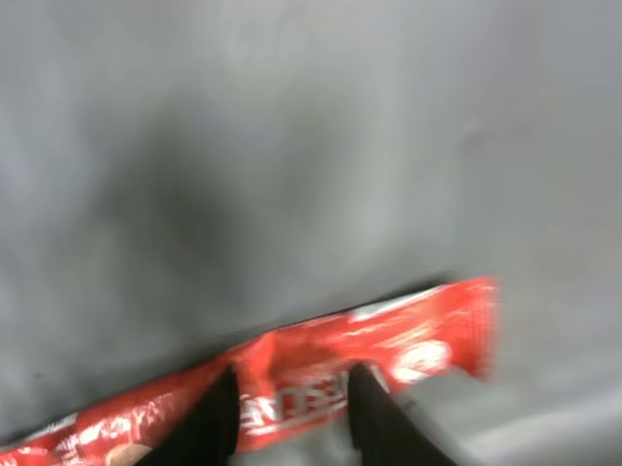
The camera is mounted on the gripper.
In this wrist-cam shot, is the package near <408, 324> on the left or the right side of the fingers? right
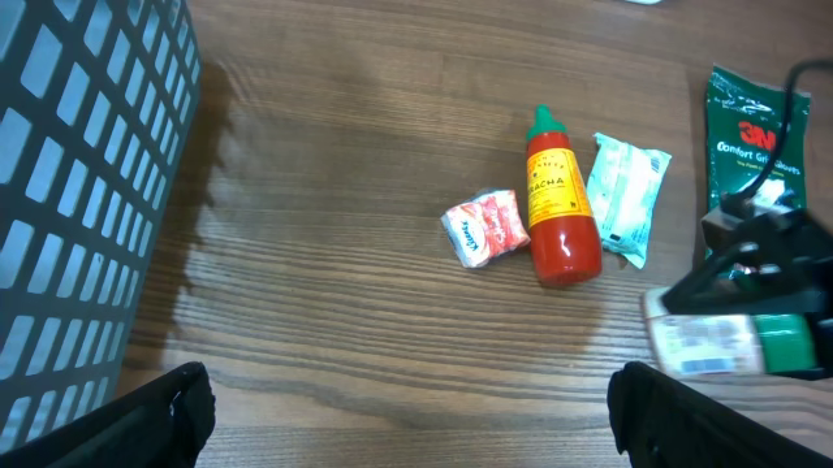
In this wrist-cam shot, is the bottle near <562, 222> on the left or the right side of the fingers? right
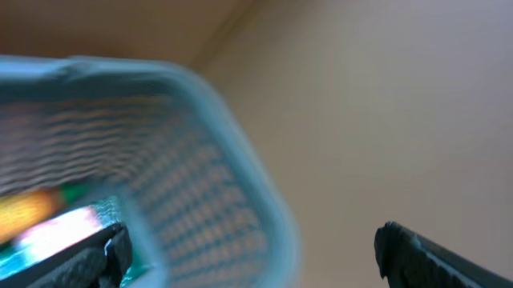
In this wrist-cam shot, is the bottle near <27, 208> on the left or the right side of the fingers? left
